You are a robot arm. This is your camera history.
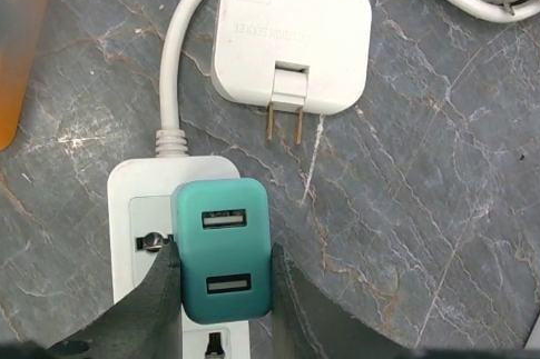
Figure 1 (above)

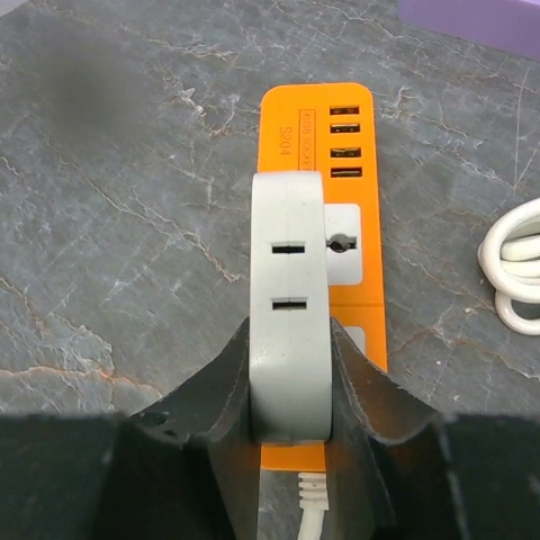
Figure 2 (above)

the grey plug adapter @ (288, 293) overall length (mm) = 60
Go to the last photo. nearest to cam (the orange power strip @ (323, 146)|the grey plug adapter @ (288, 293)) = grey plug adapter
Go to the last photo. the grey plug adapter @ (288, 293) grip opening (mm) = 17
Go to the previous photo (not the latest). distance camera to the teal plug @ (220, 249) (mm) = 132
